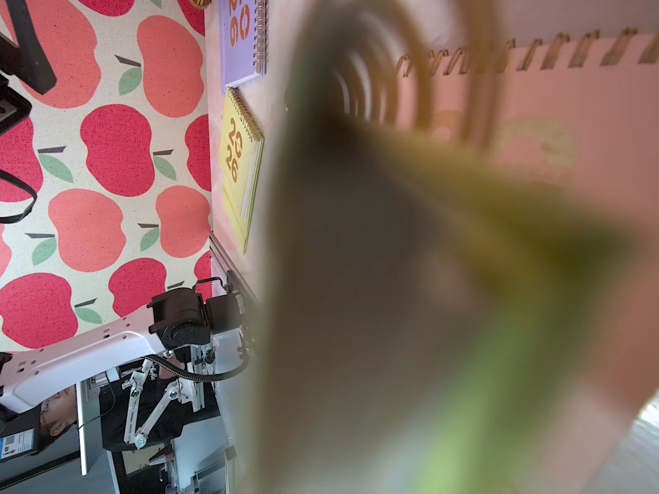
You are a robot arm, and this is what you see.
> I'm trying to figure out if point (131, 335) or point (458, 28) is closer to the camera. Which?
point (458, 28)
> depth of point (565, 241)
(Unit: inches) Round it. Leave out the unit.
5
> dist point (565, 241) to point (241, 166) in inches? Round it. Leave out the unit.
15
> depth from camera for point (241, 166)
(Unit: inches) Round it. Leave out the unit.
16
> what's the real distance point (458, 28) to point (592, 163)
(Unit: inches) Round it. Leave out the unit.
3
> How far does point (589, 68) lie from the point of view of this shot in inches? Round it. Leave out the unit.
4
